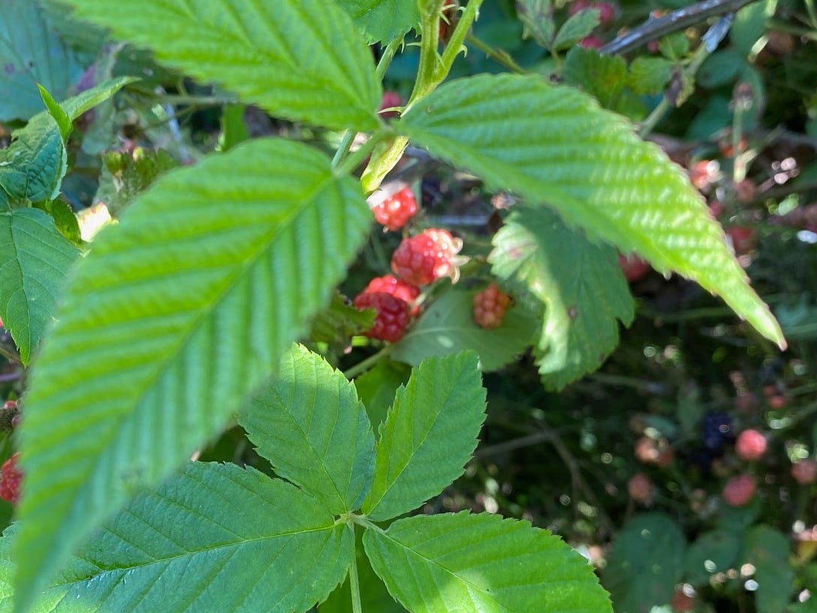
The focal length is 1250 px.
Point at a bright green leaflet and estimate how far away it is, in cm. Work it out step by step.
Pixel: (177, 331)
Opposite edges: (20, 593), (316, 153)
Apparent size = sqrt((316 - 20)^2 + (593 - 153)^2) = 530 px
True size: about 8.5 cm
Depth = focal length * true size / apparent size = 1250 * 8.5 / 530 = 20.0 cm
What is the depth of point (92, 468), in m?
0.184
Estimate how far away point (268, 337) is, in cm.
20.2
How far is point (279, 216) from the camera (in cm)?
21.7
